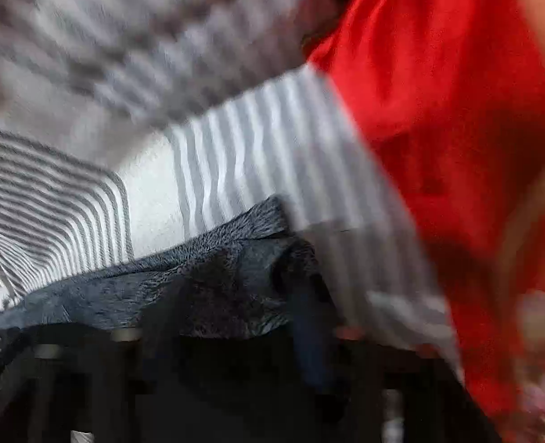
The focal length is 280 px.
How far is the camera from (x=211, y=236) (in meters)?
0.142

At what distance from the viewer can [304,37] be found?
4.64 inches

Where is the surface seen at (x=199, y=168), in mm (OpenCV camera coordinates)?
(-42, -31, 156)

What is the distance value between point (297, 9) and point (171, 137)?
0.108m

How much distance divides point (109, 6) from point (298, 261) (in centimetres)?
13.0

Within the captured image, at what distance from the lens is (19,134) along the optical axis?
0.102 meters

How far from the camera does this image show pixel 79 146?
0.137 metres

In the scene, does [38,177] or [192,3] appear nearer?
[192,3]

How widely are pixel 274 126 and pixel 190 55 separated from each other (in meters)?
0.056

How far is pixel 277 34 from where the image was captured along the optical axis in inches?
4.38

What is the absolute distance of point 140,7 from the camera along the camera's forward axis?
0.073 m

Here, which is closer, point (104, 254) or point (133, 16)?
point (133, 16)

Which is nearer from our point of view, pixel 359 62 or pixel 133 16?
pixel 133 16

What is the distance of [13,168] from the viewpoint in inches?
4.85

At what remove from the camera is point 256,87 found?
0.141m

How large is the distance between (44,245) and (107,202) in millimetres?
113

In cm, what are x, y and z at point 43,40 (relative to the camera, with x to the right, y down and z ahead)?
(-8.9, -7.3, 6.5)

